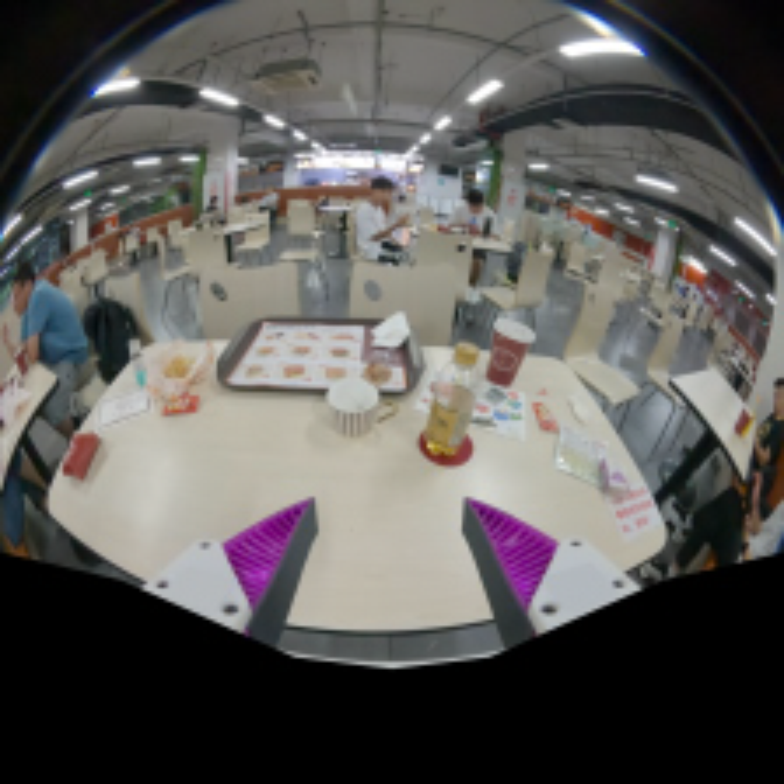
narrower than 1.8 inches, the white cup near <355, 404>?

Nope.

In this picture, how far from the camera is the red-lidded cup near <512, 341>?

~21.8 inches.

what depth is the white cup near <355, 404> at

~18.0 inches.

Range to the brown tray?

~25.1 inches.

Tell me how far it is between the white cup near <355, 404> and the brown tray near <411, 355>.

~8.9 inches.

